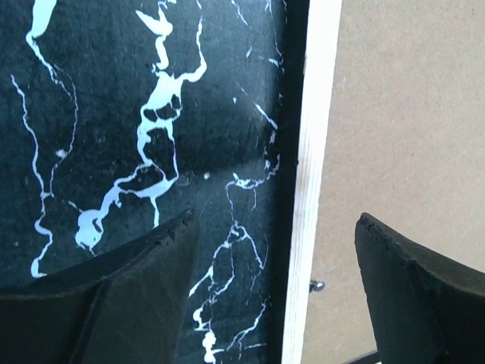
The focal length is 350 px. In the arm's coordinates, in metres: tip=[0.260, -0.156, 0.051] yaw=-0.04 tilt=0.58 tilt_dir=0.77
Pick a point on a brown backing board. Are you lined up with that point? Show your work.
Brown backing board: pixel (479, 114)
Going straight down, the gripper lands at: (247, 180)
Error right in the image ≈ 0.148 m
Error up in the image ≈ 0.022 m
Image right, in the arm's axes = (cos(yaw), sin(yaw)) = (cos(-0.04), sin(-0.04)) = (0.999, -0.040)
Image up, in the arm's axes = (-sin(yaw), cos(yaw)) = (0.040, 0.999)
Move = error right × image right + error up × image up = 0.148 × (0.999, -0.040) + 0.022 × (0.040, 0.999) = (0.149, 0.016) m
New position = tip + move = (0.260, -0.156) + (0.149, 0.016) = (0.409, -0.140) m
Length of the move = √(0.149² + 0.016²) = 0.150 m
Lined up (within 0.02 m)? 0.150 ≥ 0.02, so no
